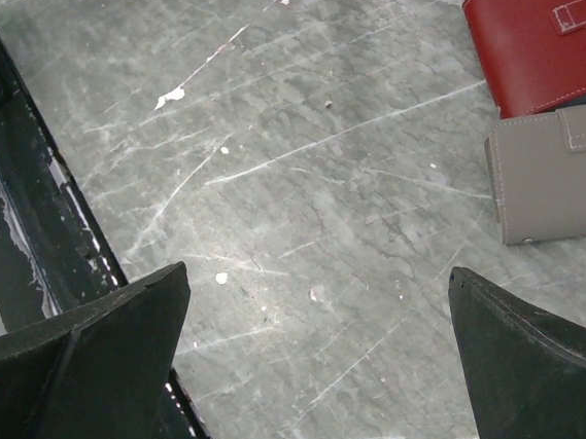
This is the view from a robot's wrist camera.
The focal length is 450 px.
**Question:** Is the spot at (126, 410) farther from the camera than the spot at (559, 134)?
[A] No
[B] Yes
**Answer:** [A]

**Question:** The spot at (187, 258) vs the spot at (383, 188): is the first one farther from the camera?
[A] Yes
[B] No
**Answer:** [A]

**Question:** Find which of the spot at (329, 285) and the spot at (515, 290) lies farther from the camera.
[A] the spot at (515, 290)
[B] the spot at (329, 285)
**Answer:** [B]

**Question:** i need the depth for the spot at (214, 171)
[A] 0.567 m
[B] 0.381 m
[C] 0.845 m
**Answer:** [B]

